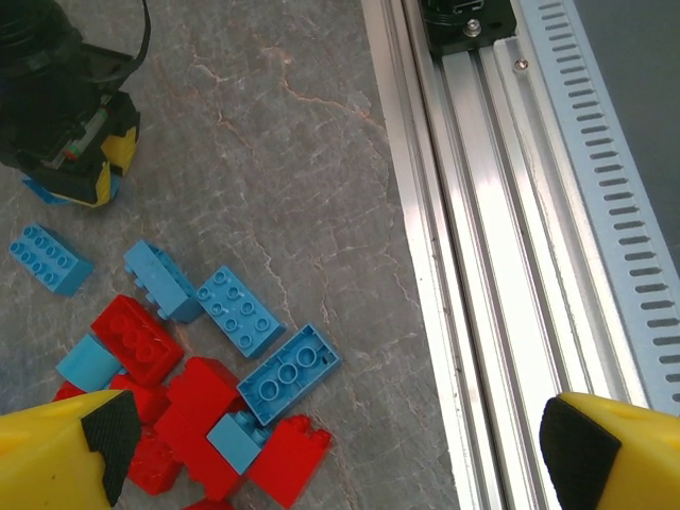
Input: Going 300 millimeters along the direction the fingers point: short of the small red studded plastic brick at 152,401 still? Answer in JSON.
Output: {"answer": false}
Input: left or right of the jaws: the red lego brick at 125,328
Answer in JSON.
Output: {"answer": "left"}
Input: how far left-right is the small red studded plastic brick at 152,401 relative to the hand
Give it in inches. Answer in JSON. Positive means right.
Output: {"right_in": -4.9}
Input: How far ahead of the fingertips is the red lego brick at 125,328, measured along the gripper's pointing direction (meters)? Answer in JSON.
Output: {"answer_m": 0.176}
